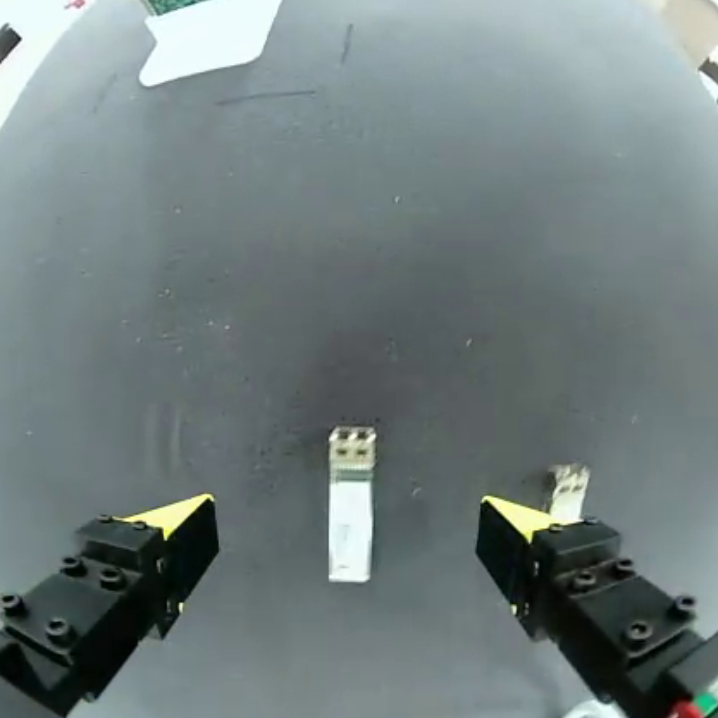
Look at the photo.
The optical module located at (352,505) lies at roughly 12cm from the camera.
